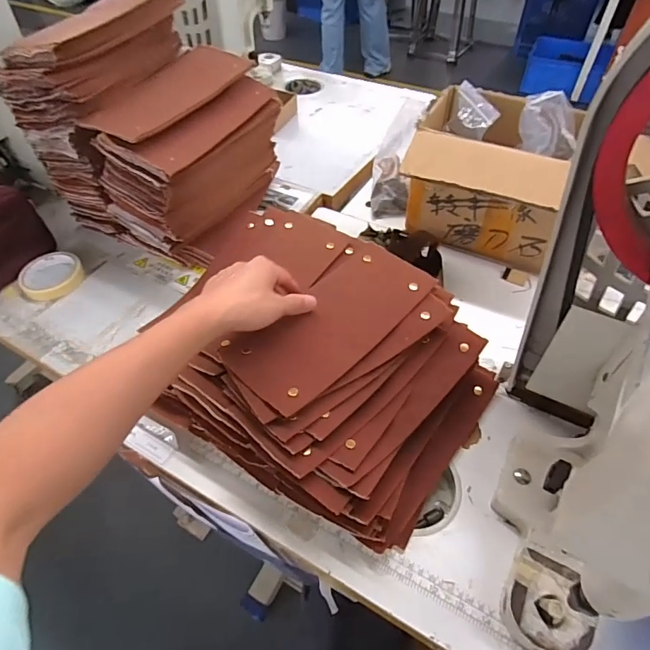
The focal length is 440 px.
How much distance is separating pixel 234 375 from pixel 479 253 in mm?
438

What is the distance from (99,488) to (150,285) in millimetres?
396

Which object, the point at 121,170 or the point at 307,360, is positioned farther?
the point at 121,170

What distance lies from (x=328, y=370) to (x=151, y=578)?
0.609m

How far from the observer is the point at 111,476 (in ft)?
2.643

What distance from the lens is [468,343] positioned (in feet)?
1.723

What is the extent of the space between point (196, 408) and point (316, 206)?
1.514ft

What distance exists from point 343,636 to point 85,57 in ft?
2.594

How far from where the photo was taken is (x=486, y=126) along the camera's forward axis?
629 mm

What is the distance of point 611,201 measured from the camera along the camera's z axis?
0.351m

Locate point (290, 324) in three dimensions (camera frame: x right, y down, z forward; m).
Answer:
(-0.041, 0.000, 0.528)

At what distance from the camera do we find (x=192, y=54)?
0.707 m

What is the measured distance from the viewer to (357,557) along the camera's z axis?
45.0 centimetres

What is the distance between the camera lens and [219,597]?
84.2 cm

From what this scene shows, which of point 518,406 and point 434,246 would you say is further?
point 434,246

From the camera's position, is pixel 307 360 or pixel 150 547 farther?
pixel 150 547

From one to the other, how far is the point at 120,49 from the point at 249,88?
178mm

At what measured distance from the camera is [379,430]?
18.27 inches

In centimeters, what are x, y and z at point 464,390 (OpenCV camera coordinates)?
(16.9, 7.9, 53.7)

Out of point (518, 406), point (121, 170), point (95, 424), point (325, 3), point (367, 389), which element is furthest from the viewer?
point (325, 3)

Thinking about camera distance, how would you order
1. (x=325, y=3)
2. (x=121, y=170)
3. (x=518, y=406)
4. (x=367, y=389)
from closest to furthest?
(x=367, y=389) < (x=518, y=406) < (x=121, y=170) < (x=325, y=3)

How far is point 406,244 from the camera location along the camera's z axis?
0.689 metres

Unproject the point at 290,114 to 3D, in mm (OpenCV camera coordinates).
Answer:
(-78, -469, 992)
